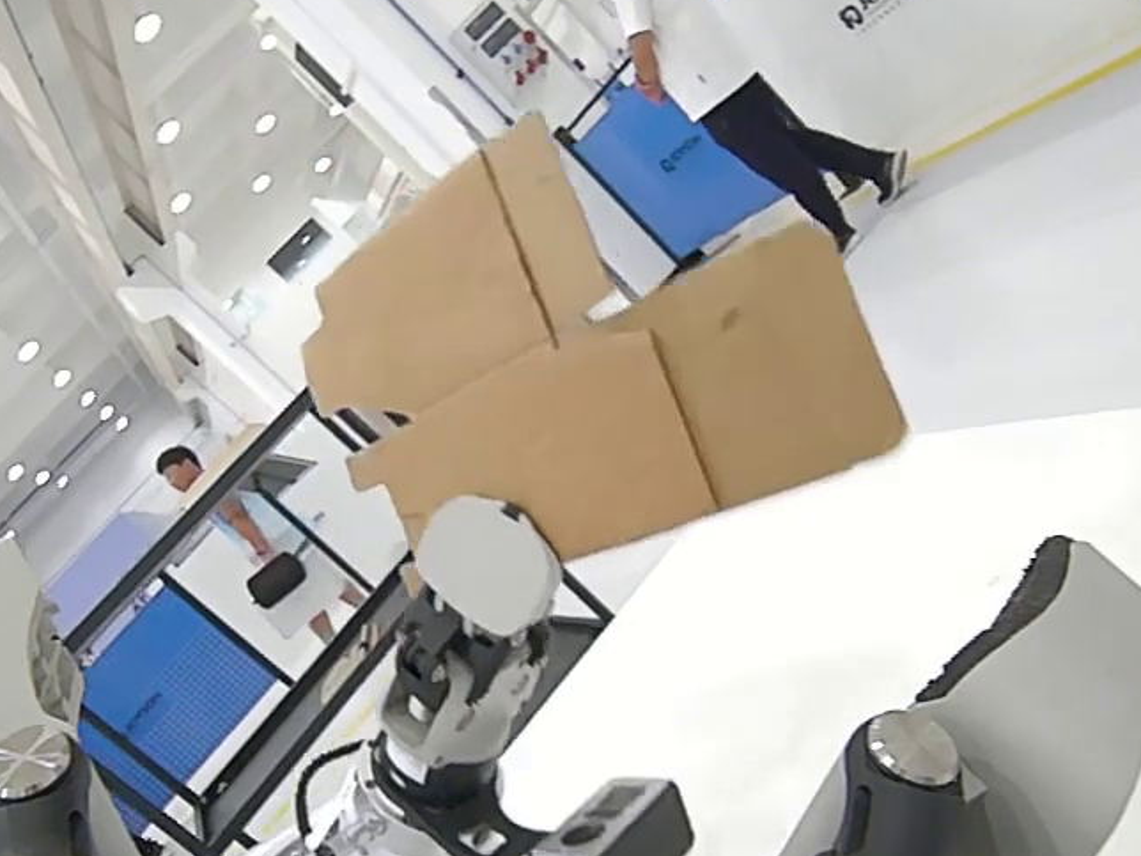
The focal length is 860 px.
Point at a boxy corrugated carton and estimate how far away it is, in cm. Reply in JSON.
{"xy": [739, 385], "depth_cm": 27.0}
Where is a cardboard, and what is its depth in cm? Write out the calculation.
Pixel: (488, 268)
Opposite edges: (403, 213), (490, 369)
Apparent size = sqrt((490 - 403)^2 + (369 - 213)^2) = 179 px
True size: about 7.2 cm
Depth = focal length * true size / apparent size = 860 * 7.2 / 179 = 34.6 cm
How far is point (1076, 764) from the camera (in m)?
0.081
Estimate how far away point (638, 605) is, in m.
0.820
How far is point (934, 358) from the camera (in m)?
2.150
